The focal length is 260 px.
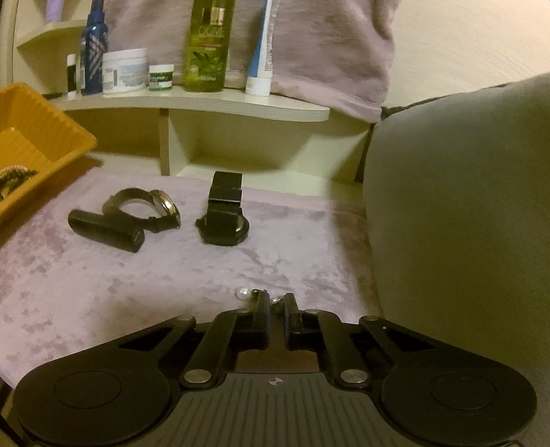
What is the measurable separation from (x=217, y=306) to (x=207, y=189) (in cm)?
14.9

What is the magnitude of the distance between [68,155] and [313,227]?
285mm

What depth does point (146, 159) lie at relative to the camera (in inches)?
13.20

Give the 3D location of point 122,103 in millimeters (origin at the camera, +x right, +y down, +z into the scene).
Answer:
(-174, -139, 246)

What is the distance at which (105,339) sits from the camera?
12.5 centimetres

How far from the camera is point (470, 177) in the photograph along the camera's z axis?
114 mm

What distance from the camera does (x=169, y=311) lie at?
152mm

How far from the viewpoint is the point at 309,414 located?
0.140ft

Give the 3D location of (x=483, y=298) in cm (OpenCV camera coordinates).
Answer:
(9.3, 3.2, 8.8)

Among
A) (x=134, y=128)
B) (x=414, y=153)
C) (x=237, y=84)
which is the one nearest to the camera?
(x=414, y=153)

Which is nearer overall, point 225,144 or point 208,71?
point 208,71

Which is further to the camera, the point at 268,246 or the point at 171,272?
the point at 268,246

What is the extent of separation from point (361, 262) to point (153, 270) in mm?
165

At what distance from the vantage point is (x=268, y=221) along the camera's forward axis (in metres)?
0.244

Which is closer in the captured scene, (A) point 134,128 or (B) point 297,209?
(B) point 297,209

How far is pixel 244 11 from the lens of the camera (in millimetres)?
238

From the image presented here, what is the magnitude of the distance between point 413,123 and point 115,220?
26.3 centimetres

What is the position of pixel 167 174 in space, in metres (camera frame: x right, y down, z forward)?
(-0.127, -0.059, 0.295)

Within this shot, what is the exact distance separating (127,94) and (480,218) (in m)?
0.347

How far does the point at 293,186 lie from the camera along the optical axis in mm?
328

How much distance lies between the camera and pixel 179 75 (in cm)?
29.2

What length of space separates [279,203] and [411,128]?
148mm

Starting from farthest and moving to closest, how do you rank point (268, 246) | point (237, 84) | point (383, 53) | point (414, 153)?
point (237, 84), point (383, 53), point (268, 246), point (414, 153)
